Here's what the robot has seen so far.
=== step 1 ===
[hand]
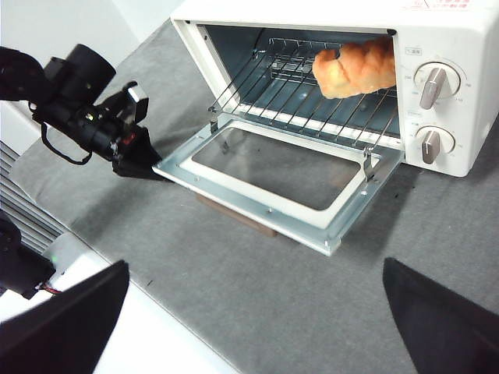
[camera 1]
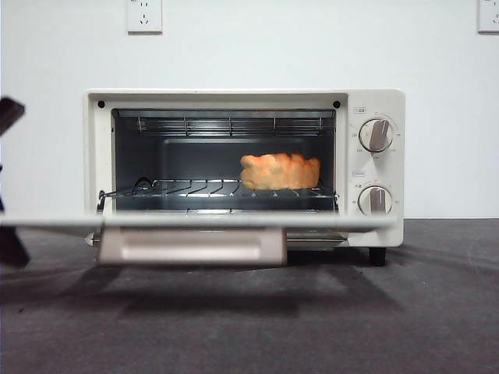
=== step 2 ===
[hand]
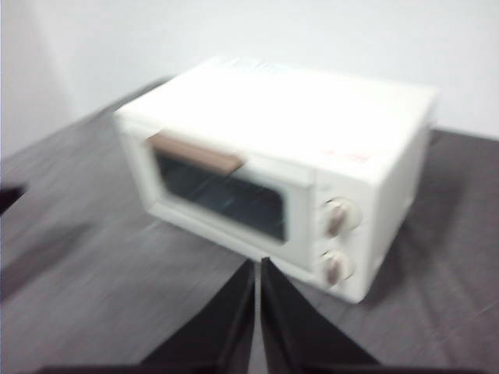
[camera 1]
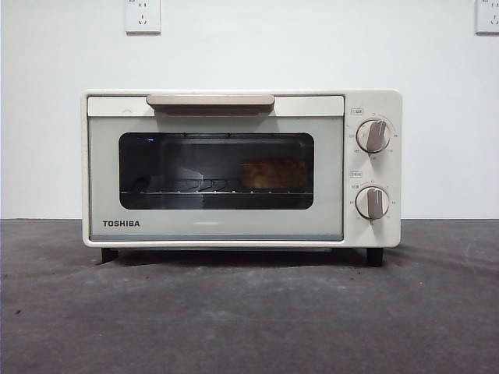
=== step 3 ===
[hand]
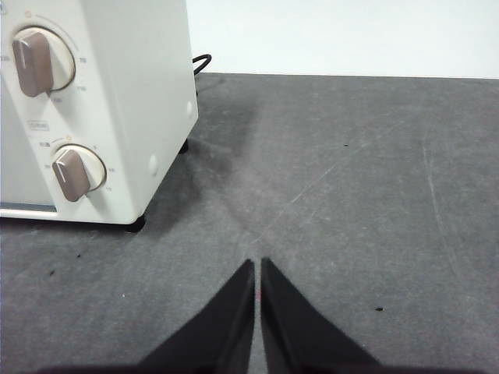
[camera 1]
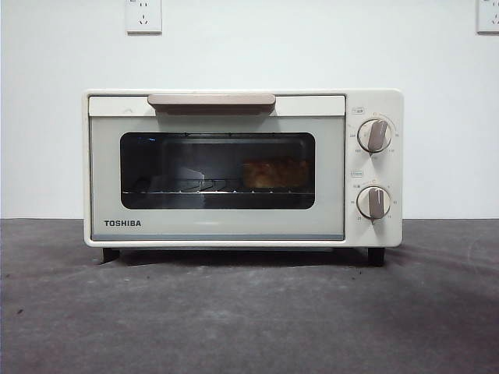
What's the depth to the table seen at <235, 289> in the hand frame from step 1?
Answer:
42.0 centimetres.
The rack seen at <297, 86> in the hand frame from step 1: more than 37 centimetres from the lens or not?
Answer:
Yes.
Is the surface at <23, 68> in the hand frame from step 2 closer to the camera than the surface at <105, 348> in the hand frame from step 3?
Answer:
No.
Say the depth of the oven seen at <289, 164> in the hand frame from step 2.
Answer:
34.9 centimetres.
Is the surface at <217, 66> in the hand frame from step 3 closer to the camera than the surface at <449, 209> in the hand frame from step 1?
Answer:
No.
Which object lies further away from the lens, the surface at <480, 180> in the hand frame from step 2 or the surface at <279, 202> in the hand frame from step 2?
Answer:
The surface at <480, 180> in the hand frame from step 2.
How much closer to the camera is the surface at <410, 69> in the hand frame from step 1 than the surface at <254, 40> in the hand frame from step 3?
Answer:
33.2 centimetres.
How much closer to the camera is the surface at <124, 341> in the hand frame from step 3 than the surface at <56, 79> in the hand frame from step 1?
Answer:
22.2 centimetres.
